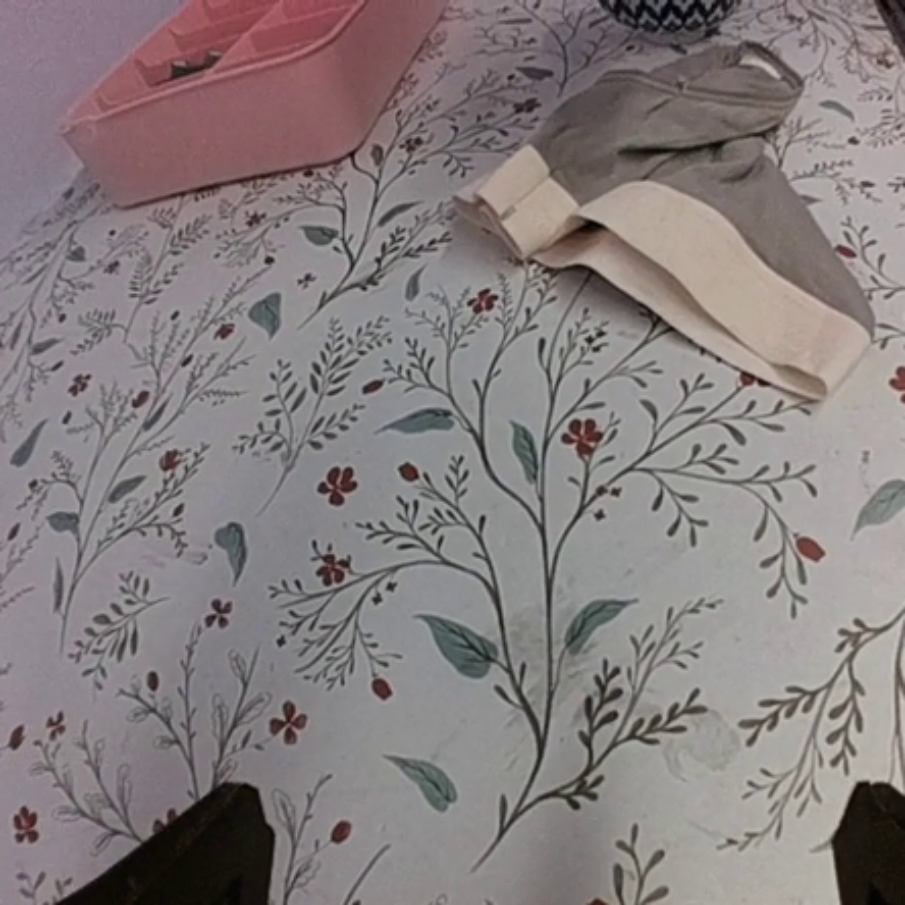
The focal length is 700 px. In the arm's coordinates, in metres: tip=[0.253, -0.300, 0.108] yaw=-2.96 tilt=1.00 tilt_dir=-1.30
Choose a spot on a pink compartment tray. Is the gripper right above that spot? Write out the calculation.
Pink compartment tray: pixel (241, 90)
Spot straight below the gripper: (606, 848)
Gap right in the image ≈ -0.185 m
Gap up in the image ≈ 0.361 m
Image right, in the arm's axes = (cos(yaw), sin(yaw)) = (cos(-2.96), sin(-2.96)) = (-0.984, -0.181)
Image up, in the arm's axes = (-sin(yaw), cos(yaw)) = (0.181, -0.984)
Move = gap right * image right + gap up * image up = -0.185 * (-0.984, -0.181) + 0.361 * (0.181, -0.984) = (0.247, -0.322) m
Goal = tip + move = (0.253, -0.300) + (0.247, -0.322) = (0.500, -0.622) m
Distance to move = sqrt(0.247^2 + (-0.322)^2) = 0.406 m
Lined up (within 0.02 m)? 0.406 >= 0.02, so no
